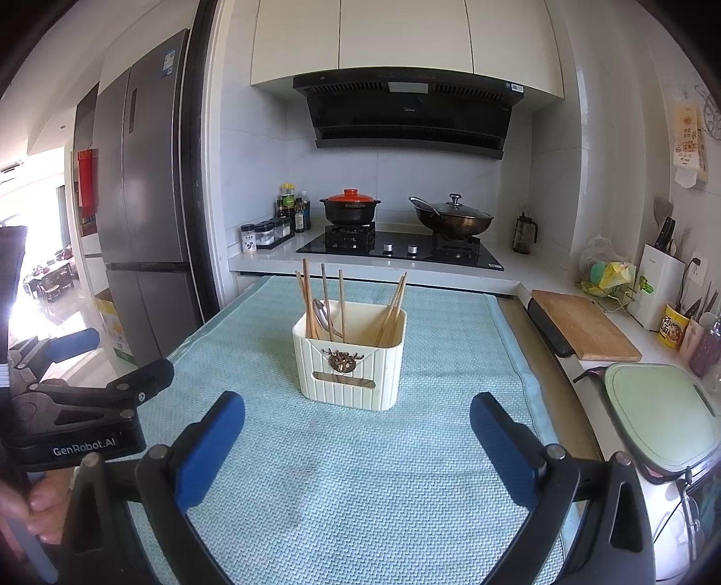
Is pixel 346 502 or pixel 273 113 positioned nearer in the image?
pixel 346 502

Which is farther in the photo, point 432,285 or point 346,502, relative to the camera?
point 432,285

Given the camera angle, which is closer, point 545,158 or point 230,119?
point 230,119

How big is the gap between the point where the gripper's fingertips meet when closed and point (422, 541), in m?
0.26

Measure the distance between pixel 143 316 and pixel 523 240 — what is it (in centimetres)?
197.4

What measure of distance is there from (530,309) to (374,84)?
3.225 feet

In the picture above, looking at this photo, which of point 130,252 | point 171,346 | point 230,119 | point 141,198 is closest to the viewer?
point 230,119

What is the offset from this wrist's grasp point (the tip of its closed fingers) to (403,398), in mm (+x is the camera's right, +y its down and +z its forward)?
(78, 111, 320)

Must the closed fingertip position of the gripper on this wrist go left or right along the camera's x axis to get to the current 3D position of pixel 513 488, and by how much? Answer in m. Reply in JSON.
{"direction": "right", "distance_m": 0.051}

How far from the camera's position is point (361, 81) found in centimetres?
77.8

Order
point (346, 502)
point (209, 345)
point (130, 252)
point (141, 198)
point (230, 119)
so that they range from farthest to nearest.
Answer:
point (130, 252)
point (141, 198)
point (230, 119)
point (209, 345)
point (346, 502)

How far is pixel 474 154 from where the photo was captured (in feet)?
3.42

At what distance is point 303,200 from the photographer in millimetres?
1328

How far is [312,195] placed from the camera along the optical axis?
1357 mm

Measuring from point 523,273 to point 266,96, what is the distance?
4.366ft

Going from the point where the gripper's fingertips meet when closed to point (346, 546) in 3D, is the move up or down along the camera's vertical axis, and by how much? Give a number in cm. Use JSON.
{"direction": "down", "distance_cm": 22.8}

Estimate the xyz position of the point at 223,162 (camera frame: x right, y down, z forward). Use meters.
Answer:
(-0.482, -0.540, 0.815)

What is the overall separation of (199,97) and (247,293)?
731 mm

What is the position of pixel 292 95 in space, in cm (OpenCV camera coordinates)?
(-31.3, -105.7, 102.4)

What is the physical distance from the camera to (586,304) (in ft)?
1.94

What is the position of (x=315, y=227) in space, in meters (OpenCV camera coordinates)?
(-0.218, -0.453, 1.432)

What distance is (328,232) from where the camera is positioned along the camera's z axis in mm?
1100

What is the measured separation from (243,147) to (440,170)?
2.975 ft

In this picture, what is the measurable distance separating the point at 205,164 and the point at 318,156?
67.6cm

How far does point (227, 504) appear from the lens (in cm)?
26.0

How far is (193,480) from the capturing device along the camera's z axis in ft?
0.21

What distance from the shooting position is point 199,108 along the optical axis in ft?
2.09
